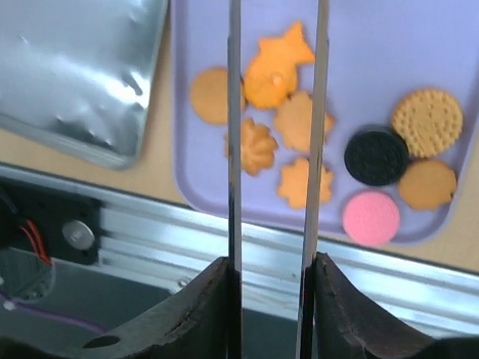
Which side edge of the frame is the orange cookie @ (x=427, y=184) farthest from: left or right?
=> left
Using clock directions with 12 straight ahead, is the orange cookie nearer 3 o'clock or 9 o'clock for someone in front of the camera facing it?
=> 9 o'clock
